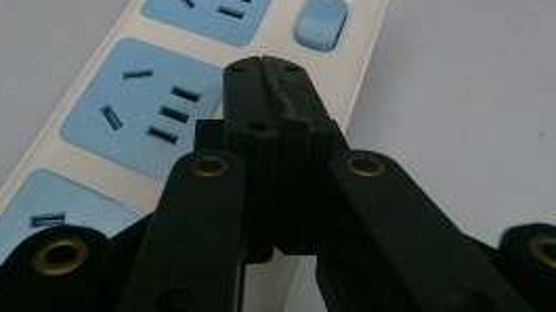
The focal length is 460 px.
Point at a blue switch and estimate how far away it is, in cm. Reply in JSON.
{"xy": [319, 19], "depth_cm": 12.5}
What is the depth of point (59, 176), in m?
0.108
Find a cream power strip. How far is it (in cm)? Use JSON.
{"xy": [330, 63], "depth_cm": 12.0}
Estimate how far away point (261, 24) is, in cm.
12.8
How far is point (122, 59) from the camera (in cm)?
12.4
